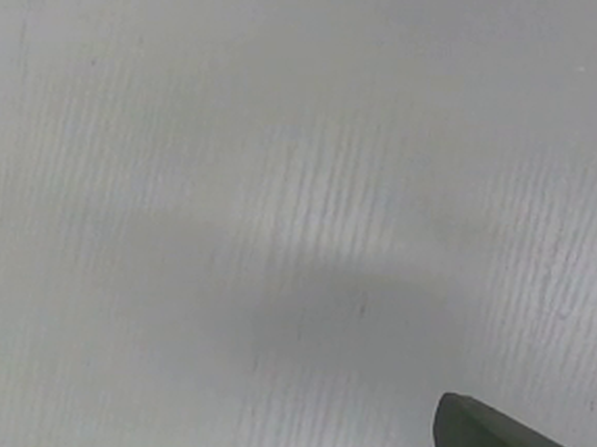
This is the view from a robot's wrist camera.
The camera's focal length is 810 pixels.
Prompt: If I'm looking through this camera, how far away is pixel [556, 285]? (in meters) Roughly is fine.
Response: About 0.31 meters.

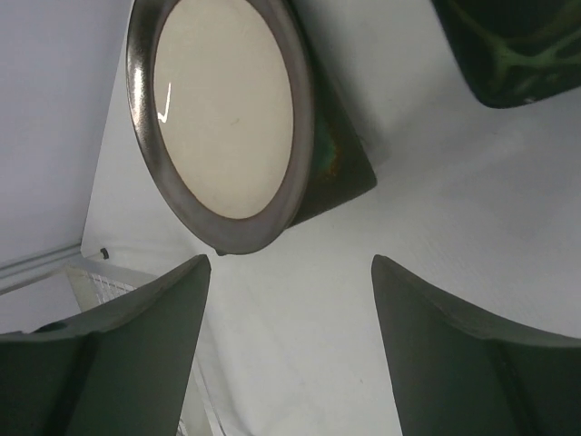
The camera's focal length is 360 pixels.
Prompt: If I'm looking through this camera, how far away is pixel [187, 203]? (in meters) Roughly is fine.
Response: About 0.34 meters.

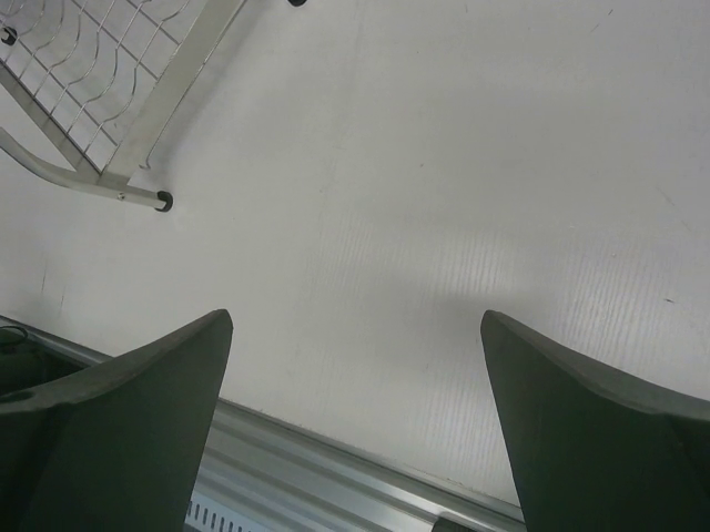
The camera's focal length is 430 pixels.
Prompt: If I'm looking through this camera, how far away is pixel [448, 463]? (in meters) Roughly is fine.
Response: About 0.36 meters.

